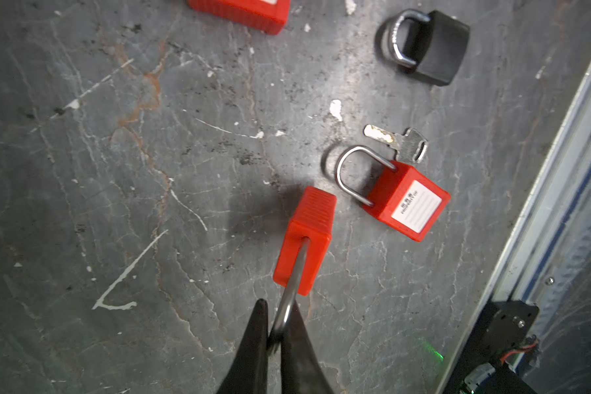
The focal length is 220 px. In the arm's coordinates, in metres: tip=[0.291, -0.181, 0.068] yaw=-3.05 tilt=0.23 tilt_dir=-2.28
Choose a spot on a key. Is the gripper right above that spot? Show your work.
Key: pixel (410, 144)
Where the gripper would land: (257, 236)
Gap right in the image ≈ 0.112 m
Gap up in the image ≈ 0.056 m
Image right, in the arm's axes = (cos(yaw), sin(yaw)) = (cos(-3.05), sin(-3.05)) = (-0.996, -0.091)
Image up, in the arm's axes = (-sin(yaw), cos(yaw)) = (0.091, -0.996)
Move = gap right × image right + gap up × image up = 0.112 × (-0.996, -0.091) + 0.056 × (0.091, -0.996) = (-0.106, -0.066) m
Goal = tip + move = (0.291, -0.181) + (-0.106, -0.066) = (0.185, -0.247) m
Length of the move = √((-0.106)² + (-0.066)²) = 0.125 m
Lined up (within 0.02 m)? 0.125 ≥ 0.02, so no
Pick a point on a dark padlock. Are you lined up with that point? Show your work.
Dark padlock: pixel (430, 56)
Where the gripper would land: (257, 236)
Gap right in the image ≈ 0.103 m
Gap up in the image ≈ 0.106 m
Image right, in the arm's axes = (cos(yaw), sin(yaw)) = (cos(-3.05), sin(-3.05)) = (-0.996, -0.091)
Image up, in the arm's axes = (-sin(yaw), cos(yaw)) = (0.091, -0.996)
Move = gap right × image right + gap up × image up = 0.103 × (-0.996, -0.091) + 0.106 × (0.091, -0.996) = (-0.093, -0.115) m
Goal = tip + move = (0.291, -0.181) + (-0.093, -0.115) = (0.198, -0.296) m
Length of the move = √((-0.093)² + (-0.115)²) = 0.148 m
Lined up (within 0.02 m)? 0.148 ≥ 0.02, so no
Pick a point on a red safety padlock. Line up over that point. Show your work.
Red safety padlock: pixel (405, 201)
Where the gripper would land: (257, 236)
Gap right in the image ≈ 0.099 m
Gap up in the image ≈ 0.023 m
Image right, in the arm's axes = (cos(yaw), sin(yaw)) = (cos(-3.05), sin(-3.05)) = (-0.996, -0.091)
Image up, in the arm's axes = (-sin(yaw), cos(yaw)) = (0.091, -0.996)
Move = gap right × image right + gap up × image up = 0.099 × (-0.996, -0.091) + 0.023 × (0.091, -0.996) = (-0.097, -0.032) m
Goal = tip + move = (0.291, -0.181) + (-0.097, -0.032) = (0.194, -0.213) m
Length of the move = √((-0.097)² + (-0.032)²) = 0.102 m
Lined up before the move (within 0.02 m)? 0.102 ≥ 0.02, so no
